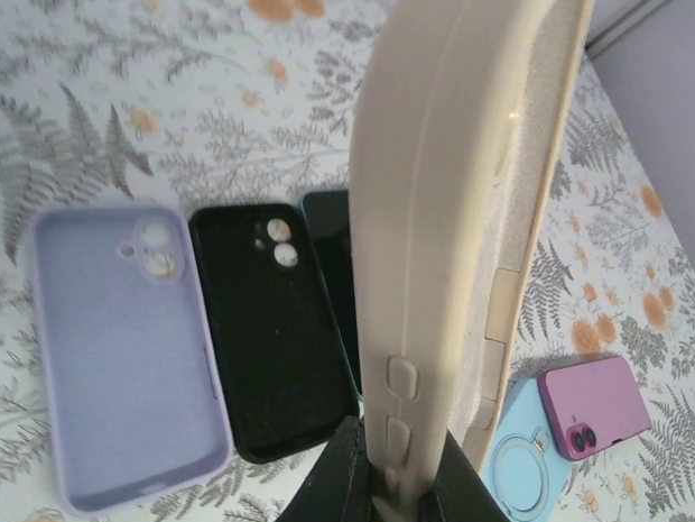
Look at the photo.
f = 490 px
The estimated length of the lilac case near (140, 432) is 15 centimetres.
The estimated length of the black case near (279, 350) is 15 centimetres.
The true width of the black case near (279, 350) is 8 centimetres.
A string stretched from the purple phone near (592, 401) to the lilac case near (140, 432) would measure 34 centimetres.
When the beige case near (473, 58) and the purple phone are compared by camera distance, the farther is the purple phone.
